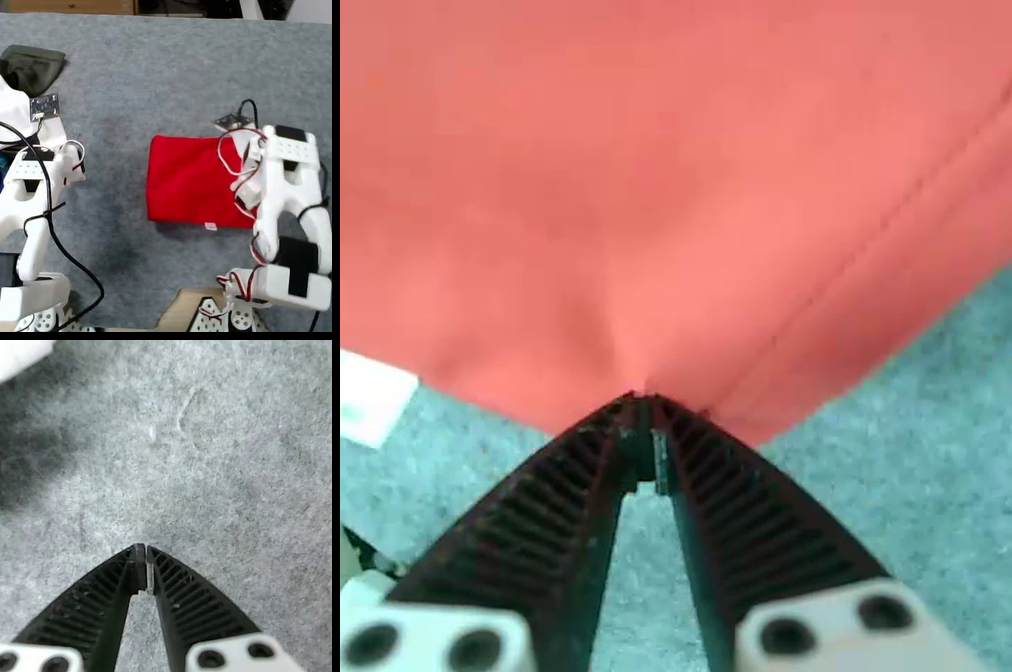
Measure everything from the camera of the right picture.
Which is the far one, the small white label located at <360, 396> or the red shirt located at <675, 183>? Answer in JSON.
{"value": "small white label"}
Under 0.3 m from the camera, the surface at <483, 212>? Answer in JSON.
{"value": true}
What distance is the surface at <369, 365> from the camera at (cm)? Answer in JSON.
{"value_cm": 16.4}
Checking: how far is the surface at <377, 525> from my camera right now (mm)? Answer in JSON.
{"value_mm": 196}
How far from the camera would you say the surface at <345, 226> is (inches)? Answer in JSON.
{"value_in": 5.6}
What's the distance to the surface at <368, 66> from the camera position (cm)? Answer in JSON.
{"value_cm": 12.5}
